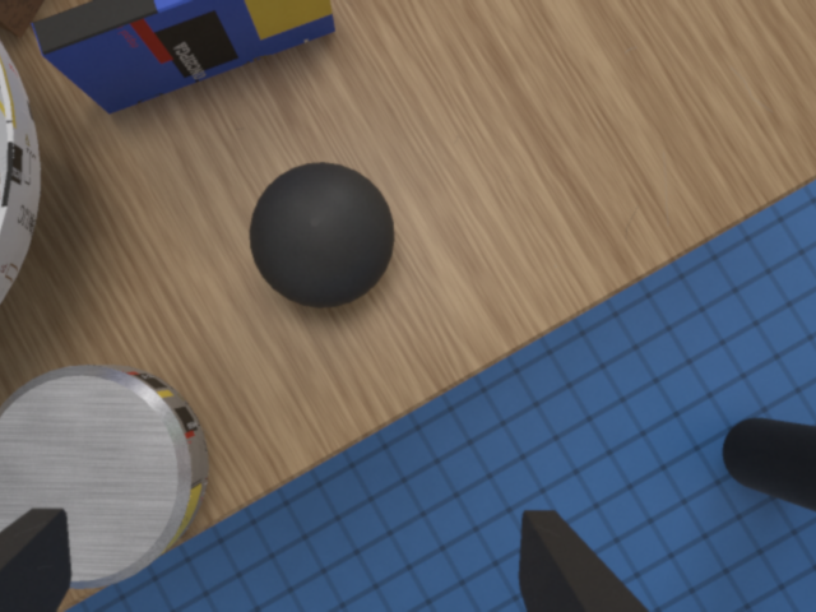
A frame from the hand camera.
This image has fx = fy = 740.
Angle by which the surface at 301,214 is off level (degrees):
11 deg
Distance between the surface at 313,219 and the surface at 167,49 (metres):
0.095 metres
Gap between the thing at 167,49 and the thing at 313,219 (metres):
0.060 metres
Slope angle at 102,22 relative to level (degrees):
1 deg
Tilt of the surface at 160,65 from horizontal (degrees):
90 deg
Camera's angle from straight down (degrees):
4 deg
